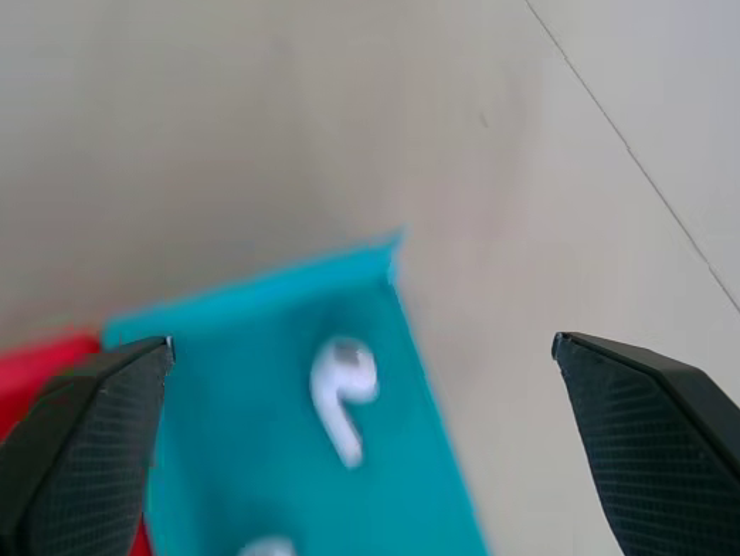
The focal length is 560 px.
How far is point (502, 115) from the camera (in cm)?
20.4
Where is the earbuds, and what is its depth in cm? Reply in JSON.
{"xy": [342, 397], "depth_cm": 16.7}
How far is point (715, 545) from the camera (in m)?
0.061
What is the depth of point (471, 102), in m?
0.204
